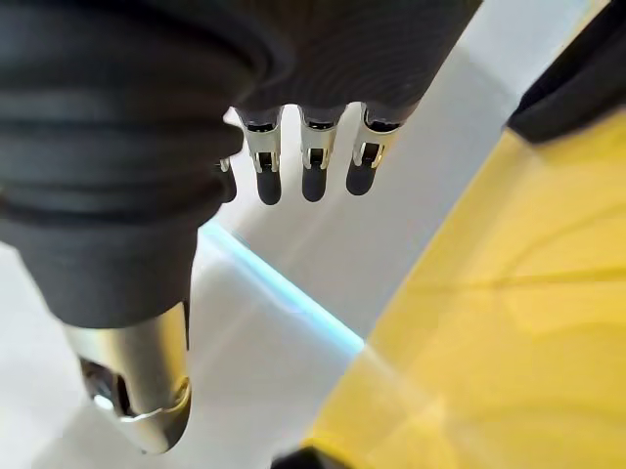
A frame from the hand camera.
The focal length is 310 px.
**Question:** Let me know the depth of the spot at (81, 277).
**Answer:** Approx. 0.067 metres.

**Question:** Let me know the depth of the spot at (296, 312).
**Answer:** Approx. 0.548 metres.

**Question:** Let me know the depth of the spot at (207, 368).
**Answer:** Approx. 0.521 metres.

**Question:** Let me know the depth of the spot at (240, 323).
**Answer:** Approx. 0.536 metres.

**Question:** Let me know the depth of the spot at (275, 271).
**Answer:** Approx. 0.555 metres.

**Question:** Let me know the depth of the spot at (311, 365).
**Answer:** Approx. 0.534 metres.

